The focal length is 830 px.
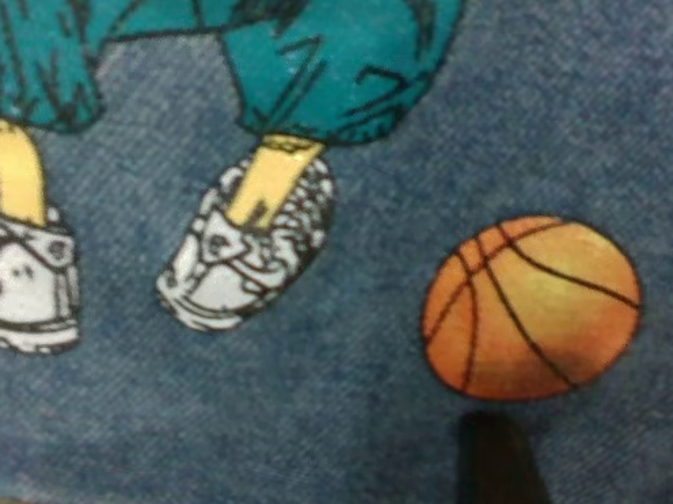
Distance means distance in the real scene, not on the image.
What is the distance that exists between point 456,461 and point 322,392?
0.025 m

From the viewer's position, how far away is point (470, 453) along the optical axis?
111mm

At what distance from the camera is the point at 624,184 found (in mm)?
111

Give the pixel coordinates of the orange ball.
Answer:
[531, 308]

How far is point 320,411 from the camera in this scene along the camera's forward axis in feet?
0.411

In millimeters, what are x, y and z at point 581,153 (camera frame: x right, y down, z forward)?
(32, -13, 109)

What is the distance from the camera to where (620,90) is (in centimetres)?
10.6

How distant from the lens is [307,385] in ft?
0.406

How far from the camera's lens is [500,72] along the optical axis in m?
0.105

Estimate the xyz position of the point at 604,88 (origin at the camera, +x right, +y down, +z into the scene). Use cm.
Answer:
(3.3, -2.0, 10.6)

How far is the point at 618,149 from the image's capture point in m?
0.109

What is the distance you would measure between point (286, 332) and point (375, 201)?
0.078 feet

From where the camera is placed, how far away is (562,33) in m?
0.103
